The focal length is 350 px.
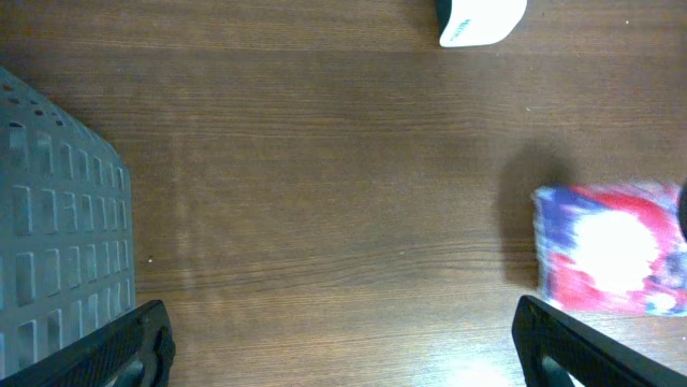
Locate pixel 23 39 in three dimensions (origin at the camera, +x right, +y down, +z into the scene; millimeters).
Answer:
(-343, -165, 368)

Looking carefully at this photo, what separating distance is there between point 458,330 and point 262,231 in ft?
0.840

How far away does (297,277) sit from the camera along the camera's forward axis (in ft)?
1.274

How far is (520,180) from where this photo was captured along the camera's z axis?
434 mm

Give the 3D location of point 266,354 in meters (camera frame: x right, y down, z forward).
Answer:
(-0.085, 0.174, 0.377)

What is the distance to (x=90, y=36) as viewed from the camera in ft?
1.239

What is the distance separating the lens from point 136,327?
0.272 ft

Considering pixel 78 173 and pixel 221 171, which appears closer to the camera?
pixel 78 173

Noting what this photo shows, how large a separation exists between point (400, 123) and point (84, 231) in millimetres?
328

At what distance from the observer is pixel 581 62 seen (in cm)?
46.0

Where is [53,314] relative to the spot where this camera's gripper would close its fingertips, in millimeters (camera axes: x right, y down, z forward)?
(-176, 39, 114)

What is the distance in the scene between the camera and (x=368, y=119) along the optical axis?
413 mm

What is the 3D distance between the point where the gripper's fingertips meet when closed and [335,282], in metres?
0.305

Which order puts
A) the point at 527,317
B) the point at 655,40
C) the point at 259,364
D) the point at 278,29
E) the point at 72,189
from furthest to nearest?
the point at 655,40
the point at 278,29
the point at 259,364
the point at 72,189
the point at 527,317

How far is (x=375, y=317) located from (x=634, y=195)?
0.308 meters

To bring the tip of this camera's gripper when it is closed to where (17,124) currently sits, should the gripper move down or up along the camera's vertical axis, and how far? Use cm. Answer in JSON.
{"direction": "up", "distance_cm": 7.5}

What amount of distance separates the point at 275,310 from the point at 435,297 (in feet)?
0.604

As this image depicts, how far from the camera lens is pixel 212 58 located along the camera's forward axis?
1.292 feet

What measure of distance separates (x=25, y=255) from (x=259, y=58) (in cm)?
29.4

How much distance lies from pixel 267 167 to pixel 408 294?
21.7cm

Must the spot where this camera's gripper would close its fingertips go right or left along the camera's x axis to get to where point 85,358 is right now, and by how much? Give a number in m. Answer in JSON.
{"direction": "left", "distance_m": 0.050}

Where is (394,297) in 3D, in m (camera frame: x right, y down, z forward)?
(0.057, 0.118, 0.401)

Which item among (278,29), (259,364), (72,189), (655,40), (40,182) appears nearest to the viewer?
(40,182)

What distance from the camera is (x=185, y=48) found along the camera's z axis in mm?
391

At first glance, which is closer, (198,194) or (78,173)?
(78,173)

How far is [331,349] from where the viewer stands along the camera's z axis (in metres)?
0.387
